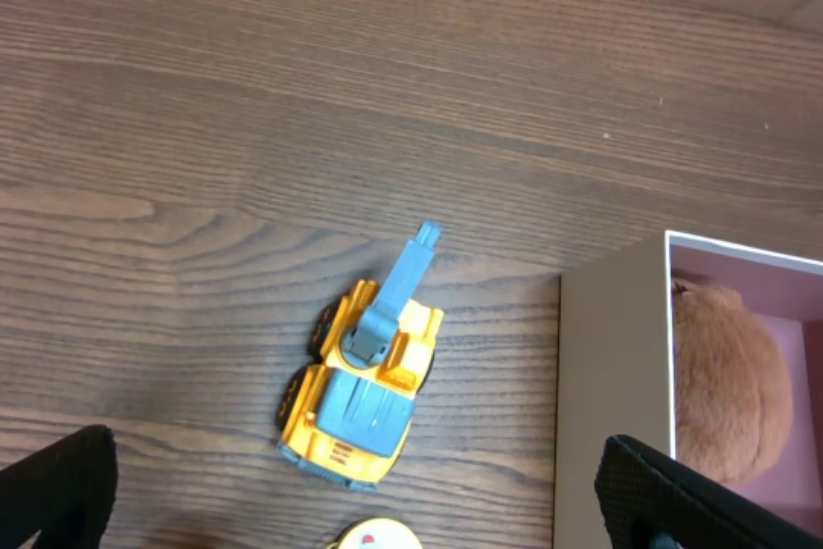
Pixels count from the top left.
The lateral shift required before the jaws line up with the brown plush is 18.4 centimetres to the right.
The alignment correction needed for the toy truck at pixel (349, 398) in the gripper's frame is 0.4 centimetres to the left and 7.1 centimetres down.
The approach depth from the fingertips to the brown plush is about 12.6 centimetres.
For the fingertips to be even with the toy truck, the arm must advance 10.0 centimetres.
